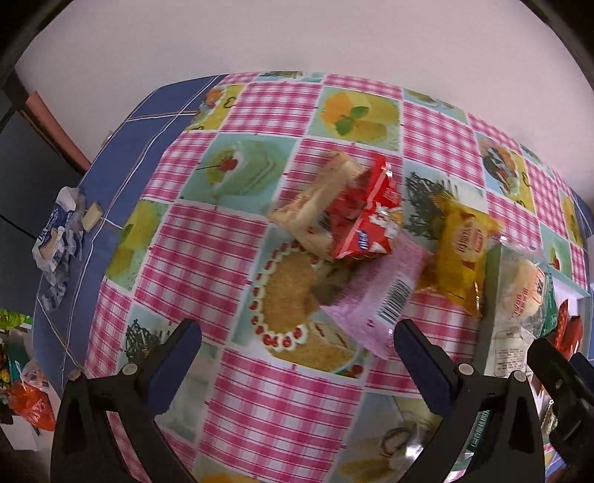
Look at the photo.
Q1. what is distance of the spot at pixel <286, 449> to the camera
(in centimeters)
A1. approximately 14.8 centimeters

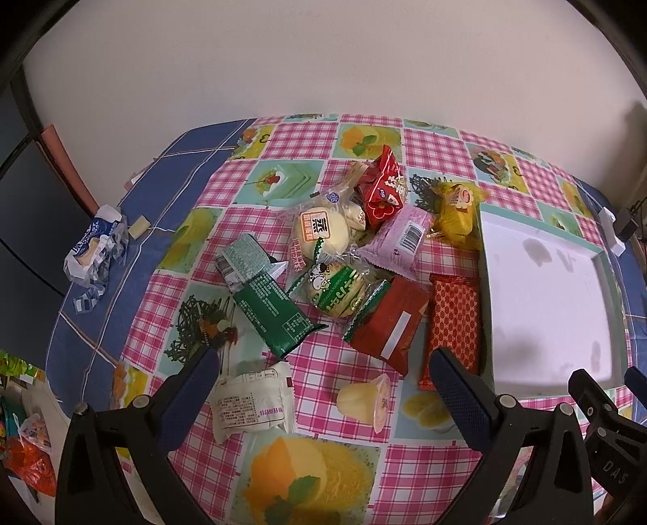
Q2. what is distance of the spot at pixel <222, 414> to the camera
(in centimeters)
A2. approximately 17.9 centimeters

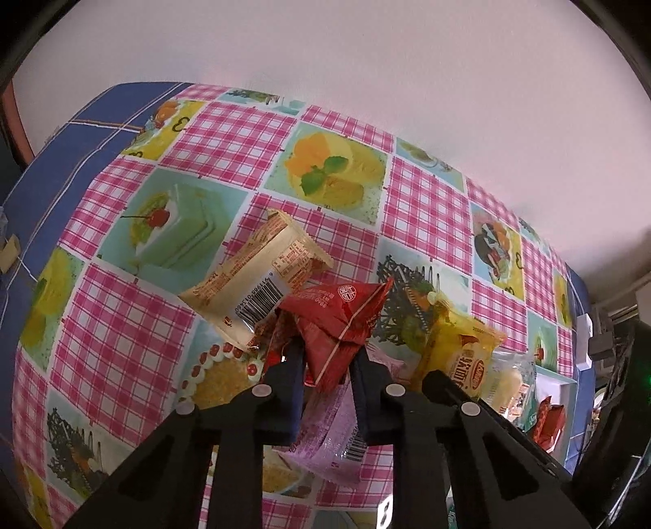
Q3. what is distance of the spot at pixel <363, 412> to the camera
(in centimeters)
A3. approximately 7.5 centimeters

